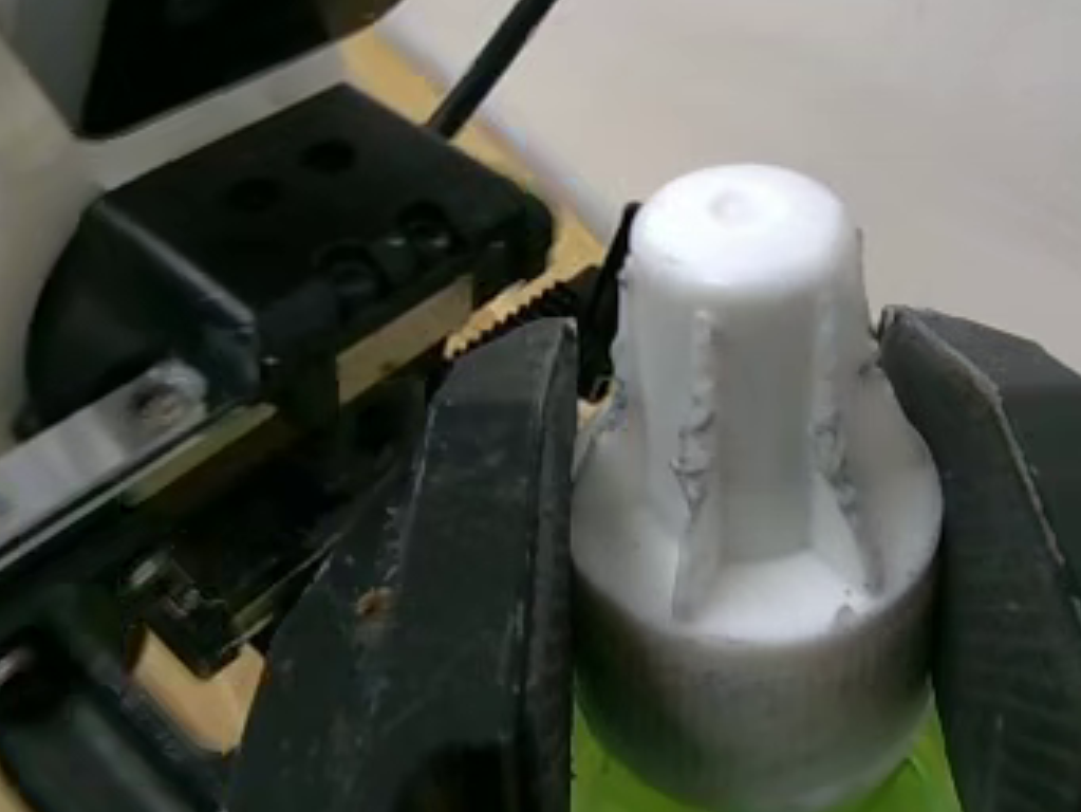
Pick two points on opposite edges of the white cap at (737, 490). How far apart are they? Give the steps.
Physical size ≈ 2.4 cm
Opposite edges: (578, 479), (938, 504)
Size in the image = √((938 - 578)² + (504 - 479)²) = 361 px
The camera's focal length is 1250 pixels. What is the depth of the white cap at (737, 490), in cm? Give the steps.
Depth = focal length · physical size / size in the image = 1250 · 2.4 / 361 = 8.3 cm
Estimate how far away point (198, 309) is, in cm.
12.1
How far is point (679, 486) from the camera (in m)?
0.078
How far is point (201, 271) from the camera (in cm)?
12.3
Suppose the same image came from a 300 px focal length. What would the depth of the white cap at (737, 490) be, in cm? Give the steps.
Depth = focal length · physical size / size in the image = 300 · 2.4 / 361 = 2.0 cm
